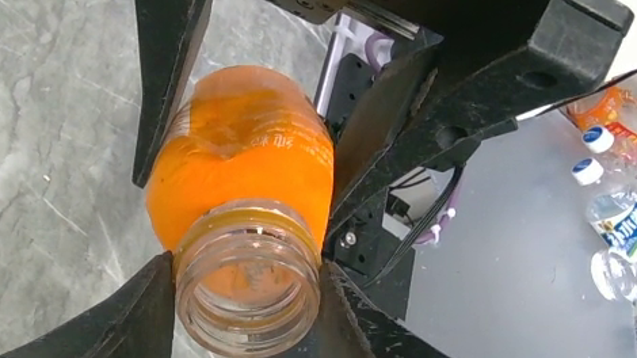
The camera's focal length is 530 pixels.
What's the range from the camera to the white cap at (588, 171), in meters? Looks like 0.625 m.
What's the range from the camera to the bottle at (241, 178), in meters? Looks like 0.146 m.
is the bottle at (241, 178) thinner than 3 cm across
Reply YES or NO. NO
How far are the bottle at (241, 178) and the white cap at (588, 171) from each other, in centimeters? Looks like 61.6 cm.
